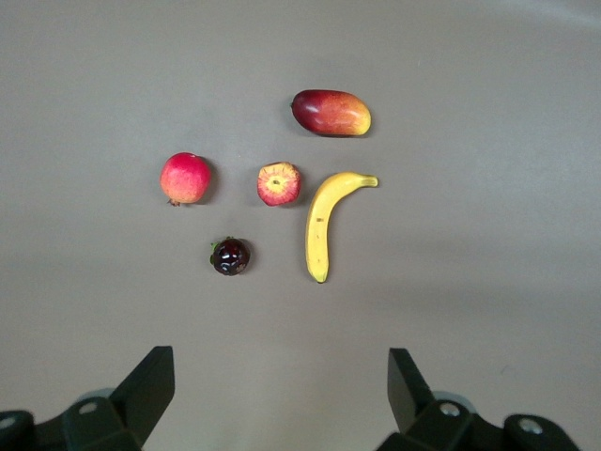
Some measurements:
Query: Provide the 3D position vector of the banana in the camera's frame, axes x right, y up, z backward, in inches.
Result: 2.2, 2.7, -22.1
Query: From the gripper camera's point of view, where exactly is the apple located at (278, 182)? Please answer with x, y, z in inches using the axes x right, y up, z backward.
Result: -1.5, 2.7, -21.3
